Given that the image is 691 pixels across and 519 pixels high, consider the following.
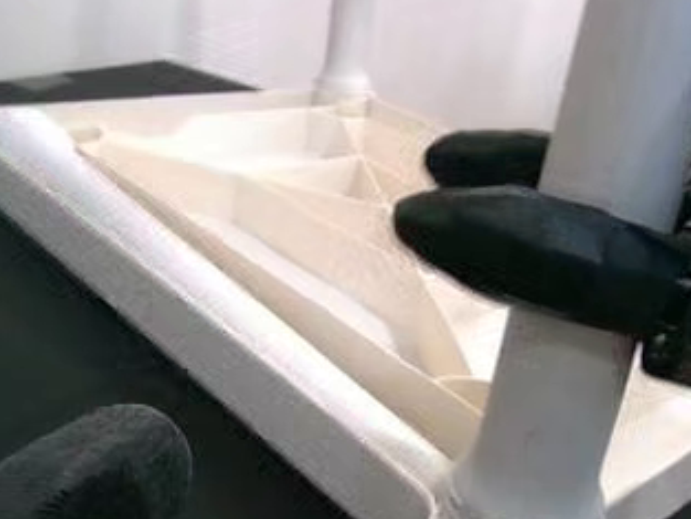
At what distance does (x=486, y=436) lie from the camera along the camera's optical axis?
0.254m

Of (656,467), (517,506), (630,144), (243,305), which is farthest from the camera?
(243,305)

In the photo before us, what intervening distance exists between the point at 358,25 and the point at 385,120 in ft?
0.280

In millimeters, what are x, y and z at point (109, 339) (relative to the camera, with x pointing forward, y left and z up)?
(419, 108, -37)

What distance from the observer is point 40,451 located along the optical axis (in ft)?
0.273

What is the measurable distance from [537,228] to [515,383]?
52 mm

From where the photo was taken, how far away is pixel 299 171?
594mm

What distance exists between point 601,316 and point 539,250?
0.022 meters

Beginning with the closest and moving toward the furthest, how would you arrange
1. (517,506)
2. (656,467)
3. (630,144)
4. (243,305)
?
1. (630,144)
2. (517,506)
3. (656,467)
4. (243,305)

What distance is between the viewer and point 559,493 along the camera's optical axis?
0.249 m

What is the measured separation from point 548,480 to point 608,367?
0.041 m

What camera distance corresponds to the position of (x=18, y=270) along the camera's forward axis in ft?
1.539

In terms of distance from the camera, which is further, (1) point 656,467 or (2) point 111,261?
(2) point 111,261

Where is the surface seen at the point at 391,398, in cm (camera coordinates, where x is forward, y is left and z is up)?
(34.7, -1.8, -5.5)

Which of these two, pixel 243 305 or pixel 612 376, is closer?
pixel 612 376

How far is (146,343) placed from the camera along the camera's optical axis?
1.375ft

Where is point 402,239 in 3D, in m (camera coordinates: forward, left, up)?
(0.226, -0.014, 0.004)

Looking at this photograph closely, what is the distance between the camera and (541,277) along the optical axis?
0.208m

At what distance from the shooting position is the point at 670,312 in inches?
8.14

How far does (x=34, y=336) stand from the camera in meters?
0.413

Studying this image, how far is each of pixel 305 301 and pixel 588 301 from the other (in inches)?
7.80
